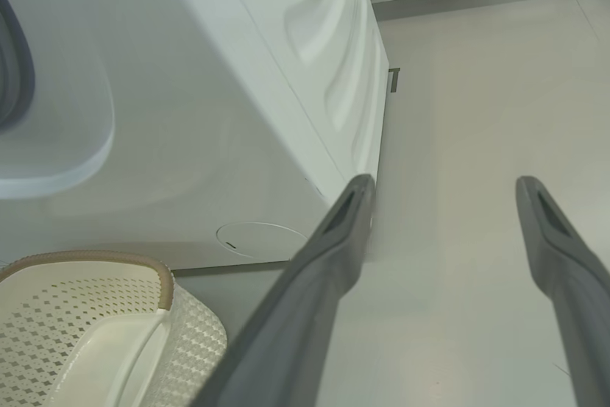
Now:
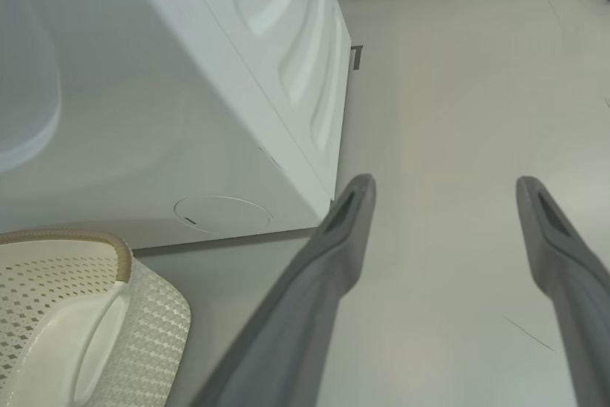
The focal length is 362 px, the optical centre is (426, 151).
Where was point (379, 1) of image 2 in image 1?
[415, 23]
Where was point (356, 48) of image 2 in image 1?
[393, 71]
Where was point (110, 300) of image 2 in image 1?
[152, 327]
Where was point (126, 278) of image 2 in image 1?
[168, 305]
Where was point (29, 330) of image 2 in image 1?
[70, 346]
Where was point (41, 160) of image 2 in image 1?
[92, 183]
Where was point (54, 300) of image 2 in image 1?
[95, 318]
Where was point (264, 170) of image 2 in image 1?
[307, 197]
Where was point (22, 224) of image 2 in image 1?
[69, 242]
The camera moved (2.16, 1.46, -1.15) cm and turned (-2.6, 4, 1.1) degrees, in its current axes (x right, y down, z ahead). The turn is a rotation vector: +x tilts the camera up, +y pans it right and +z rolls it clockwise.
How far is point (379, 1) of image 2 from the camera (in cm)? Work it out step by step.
Match in image 1: (415, 23)
Lens distortion: small
Corrected for the turn = (415, 23) rotated by (2.6, -4, -1.1) degrees = (387, 4)
Parallax in x = 387 - 379 = 8 px, too small to triangulate
Estimated depth ~ 91.2 cm
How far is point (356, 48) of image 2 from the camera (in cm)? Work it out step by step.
Match in image 1: (393, 71)
Lens distortion: small
Corrected for the turn = (393, 71) rotated by (2.6, -4, -1.1) degrees = (365, 54)
Parallax in x = 365 - 356 = 9 px, too small to triangulate
Estimated depth ~ 78.8 cm
